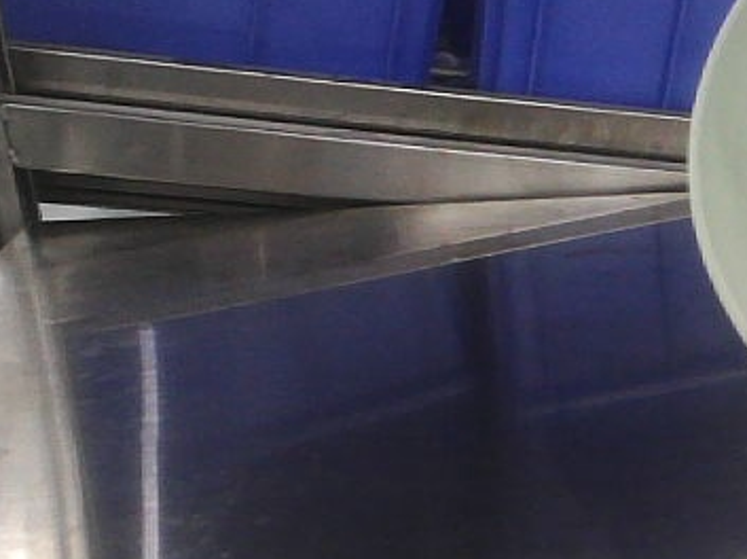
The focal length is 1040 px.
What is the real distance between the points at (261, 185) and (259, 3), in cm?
16.5
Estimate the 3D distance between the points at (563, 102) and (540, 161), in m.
0.051
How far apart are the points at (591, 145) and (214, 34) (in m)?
0.284
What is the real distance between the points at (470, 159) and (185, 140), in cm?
18.3
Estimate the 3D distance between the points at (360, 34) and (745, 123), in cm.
55.5
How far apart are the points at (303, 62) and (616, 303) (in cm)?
29.9
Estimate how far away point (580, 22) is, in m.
0.732
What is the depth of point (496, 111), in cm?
71.3
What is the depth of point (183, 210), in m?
0.739
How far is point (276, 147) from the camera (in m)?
0.660
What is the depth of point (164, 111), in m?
0.682
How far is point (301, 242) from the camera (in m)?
0.683
